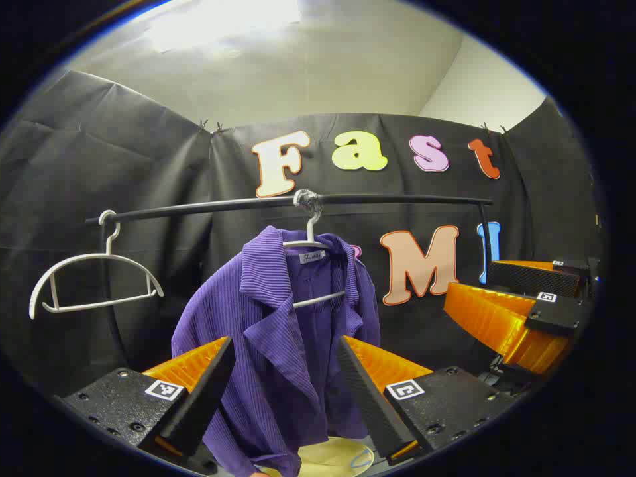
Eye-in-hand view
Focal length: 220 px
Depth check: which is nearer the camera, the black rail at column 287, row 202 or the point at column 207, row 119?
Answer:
The black rail at column 287, row 202
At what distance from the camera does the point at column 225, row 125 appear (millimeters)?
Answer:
978 millimeters
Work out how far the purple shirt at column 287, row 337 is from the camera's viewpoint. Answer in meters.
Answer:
0.164 meters
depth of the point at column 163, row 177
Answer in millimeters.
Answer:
594 millimeters
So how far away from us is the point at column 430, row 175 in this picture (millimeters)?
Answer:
736 millimeters
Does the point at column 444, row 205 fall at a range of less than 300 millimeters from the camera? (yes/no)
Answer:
No
